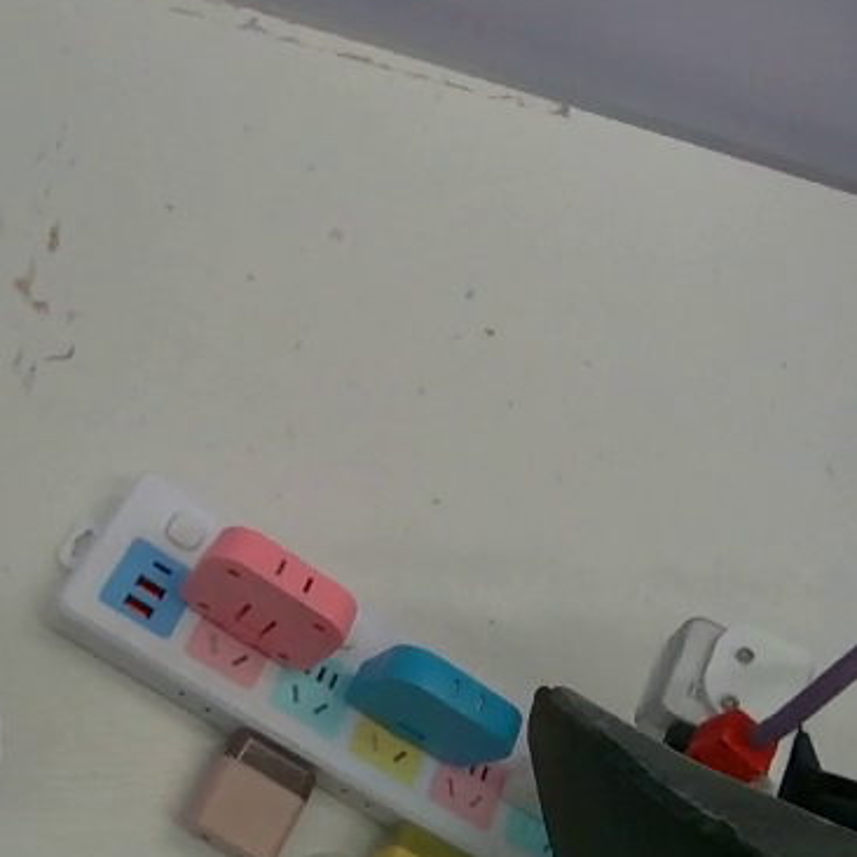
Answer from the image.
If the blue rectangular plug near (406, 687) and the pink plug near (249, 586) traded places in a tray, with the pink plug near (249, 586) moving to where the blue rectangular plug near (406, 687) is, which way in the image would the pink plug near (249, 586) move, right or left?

right

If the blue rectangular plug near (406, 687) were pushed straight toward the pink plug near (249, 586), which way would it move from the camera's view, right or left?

left

